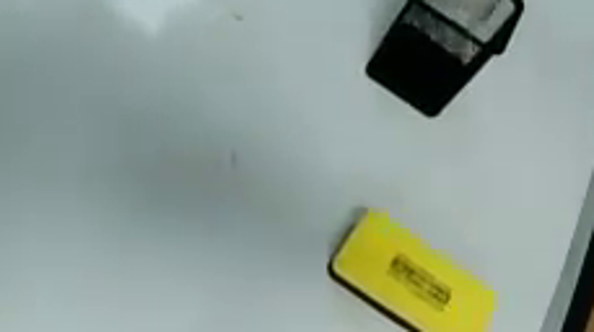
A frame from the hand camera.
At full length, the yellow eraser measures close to 11.0 centimeters.
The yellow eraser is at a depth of 34.7 centimeters.
